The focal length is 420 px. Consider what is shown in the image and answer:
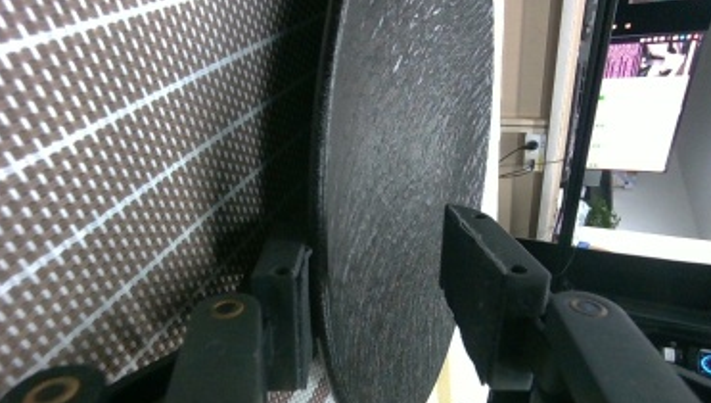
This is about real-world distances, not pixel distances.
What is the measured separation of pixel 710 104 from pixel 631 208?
1.049m

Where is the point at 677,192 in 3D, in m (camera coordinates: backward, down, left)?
(-3.731, -0.075, -2.858)

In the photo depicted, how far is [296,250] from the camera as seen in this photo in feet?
0.256

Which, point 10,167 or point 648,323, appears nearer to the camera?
point 10,167

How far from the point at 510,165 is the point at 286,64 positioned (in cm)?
180.6

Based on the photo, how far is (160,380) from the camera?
60 millimetres

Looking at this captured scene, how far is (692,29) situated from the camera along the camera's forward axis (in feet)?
5.282

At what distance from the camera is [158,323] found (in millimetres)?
77

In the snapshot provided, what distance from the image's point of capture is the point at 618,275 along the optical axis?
4.574 feet

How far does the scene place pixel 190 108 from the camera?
78mm

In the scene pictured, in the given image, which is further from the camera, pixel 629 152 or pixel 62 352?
pixel 629 152

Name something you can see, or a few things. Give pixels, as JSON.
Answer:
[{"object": "plate", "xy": [401, 173]}]

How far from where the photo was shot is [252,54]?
0.302ft

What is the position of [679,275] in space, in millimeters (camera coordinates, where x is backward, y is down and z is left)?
(-1317, 233, -1020)

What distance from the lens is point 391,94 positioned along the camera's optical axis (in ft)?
0.482

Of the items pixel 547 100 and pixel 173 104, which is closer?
pixel 173 104

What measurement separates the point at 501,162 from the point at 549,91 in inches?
13.62
